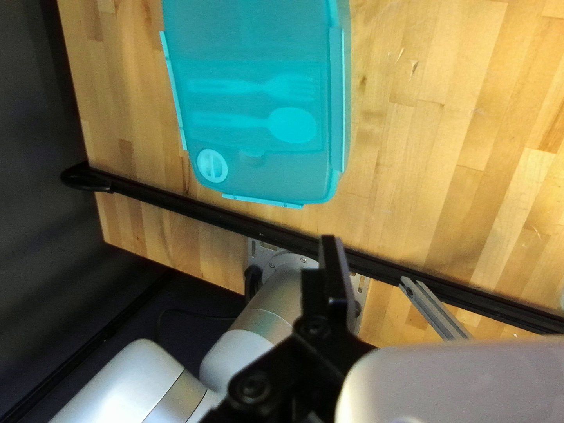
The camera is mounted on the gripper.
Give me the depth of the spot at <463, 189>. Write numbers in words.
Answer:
Forty-five centimetres
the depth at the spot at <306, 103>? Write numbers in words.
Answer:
Thirty-seven centimetres
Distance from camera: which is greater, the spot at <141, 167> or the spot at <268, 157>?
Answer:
The spot at <141, 167>
